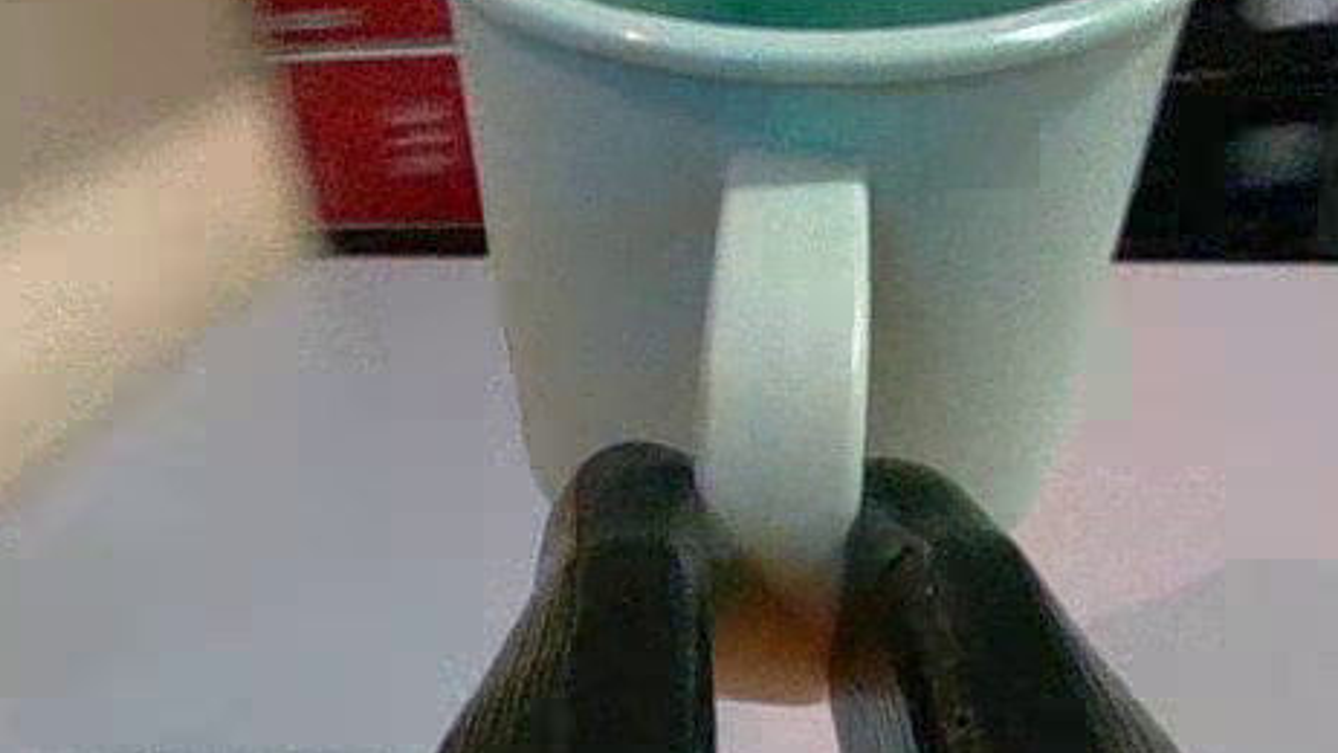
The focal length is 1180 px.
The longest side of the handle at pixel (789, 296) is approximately 33 mm.
